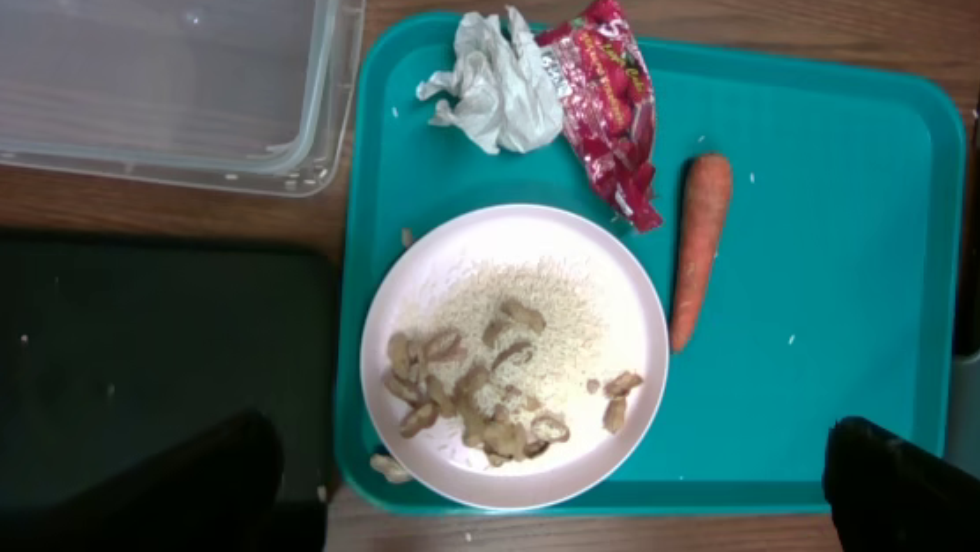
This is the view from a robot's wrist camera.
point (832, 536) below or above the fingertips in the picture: Below.
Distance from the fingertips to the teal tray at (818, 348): 359 mm.
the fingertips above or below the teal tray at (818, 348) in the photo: Below.
